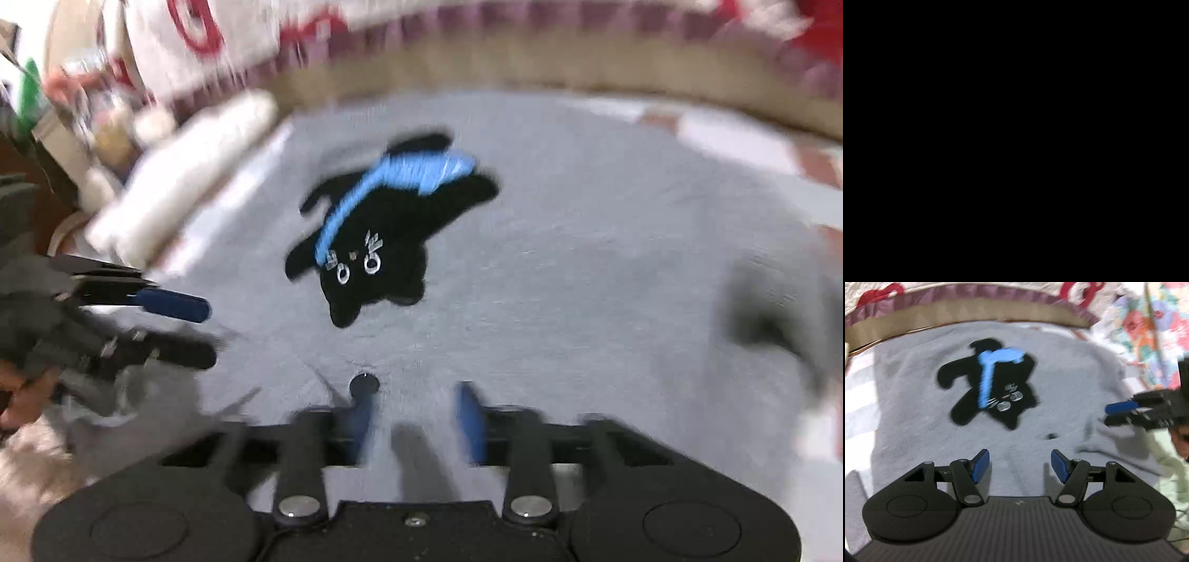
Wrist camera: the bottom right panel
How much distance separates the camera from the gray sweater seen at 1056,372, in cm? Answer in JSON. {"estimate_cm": 30.5}
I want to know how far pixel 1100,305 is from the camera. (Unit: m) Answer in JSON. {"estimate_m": 0.485}
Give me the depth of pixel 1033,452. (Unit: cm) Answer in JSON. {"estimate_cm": 23.2}
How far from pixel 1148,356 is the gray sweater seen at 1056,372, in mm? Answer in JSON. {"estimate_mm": 600}
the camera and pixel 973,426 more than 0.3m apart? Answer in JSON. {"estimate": false}
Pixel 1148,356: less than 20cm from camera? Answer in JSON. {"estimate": false}
